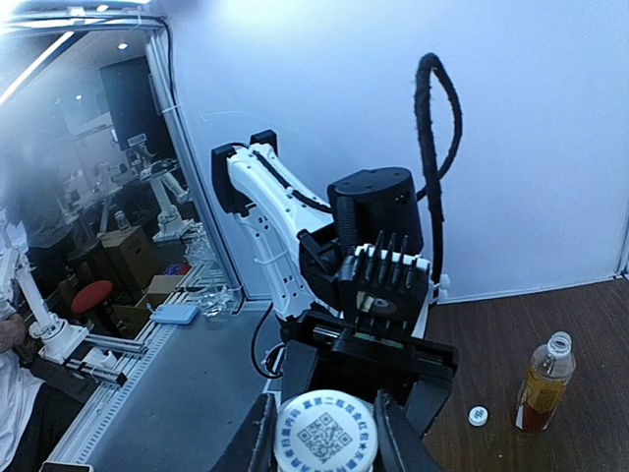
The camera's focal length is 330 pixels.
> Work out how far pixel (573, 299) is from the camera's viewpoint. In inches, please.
22.5 in, roughly.
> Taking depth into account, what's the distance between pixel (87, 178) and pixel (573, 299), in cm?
380.7 cm
